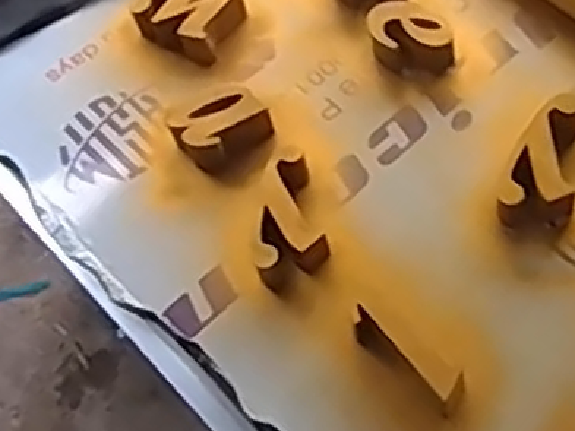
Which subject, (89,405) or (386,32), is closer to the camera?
(386,32)

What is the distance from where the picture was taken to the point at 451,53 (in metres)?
0.953

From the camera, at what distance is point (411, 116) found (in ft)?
3.125

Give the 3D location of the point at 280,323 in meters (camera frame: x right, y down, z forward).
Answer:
(-0.005, 0.098, 0.857)

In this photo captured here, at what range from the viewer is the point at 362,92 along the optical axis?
0.984m

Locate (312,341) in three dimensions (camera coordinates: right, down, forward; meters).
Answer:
(0.023, 0.112, 0.839)

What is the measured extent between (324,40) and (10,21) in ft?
1.246

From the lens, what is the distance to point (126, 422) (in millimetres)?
1725

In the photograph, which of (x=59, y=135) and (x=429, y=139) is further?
(x=59, y=135)

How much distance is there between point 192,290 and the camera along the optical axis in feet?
2.934

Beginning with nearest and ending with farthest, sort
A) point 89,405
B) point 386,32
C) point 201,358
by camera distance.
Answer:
point 201,358
point 386,32
point 89,405

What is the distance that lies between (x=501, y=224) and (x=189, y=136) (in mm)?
321

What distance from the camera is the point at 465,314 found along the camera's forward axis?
2.691 ft

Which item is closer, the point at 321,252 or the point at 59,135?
the point at 321,252

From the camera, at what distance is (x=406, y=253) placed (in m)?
0.864

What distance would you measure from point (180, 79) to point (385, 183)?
27.3cm

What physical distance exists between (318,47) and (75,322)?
1.014 m

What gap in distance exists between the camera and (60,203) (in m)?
0.974

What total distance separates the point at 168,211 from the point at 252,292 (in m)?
0.130

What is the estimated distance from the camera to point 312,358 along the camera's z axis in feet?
2.728

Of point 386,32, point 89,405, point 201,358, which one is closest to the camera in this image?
point 201,358

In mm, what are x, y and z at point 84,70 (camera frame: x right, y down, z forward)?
(-228, -165, 1071)

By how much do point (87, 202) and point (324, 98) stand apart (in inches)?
10.47
